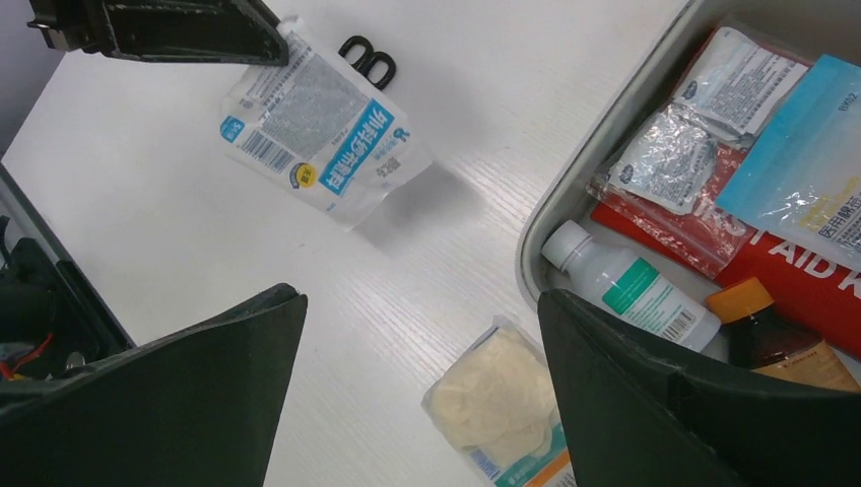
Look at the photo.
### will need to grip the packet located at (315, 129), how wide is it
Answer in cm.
10.5 cm.

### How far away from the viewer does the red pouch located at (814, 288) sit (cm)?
23.1 cm.

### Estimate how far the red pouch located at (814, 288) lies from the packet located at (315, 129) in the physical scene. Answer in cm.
28.6 cm.

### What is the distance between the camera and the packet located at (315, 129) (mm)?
252 mm.

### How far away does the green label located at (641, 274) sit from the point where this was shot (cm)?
24.3 cm.

